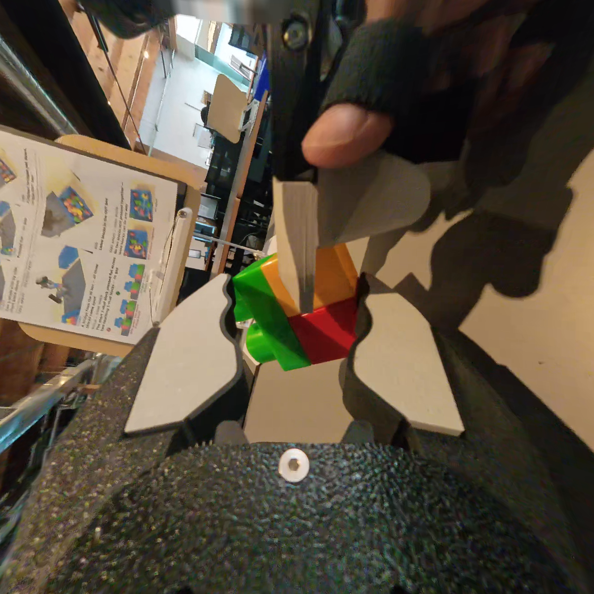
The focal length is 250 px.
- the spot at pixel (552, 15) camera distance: 111mm
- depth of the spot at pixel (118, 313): 423mm
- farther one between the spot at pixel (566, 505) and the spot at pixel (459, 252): the spot at pixel (459, 252)
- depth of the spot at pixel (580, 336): 83mm
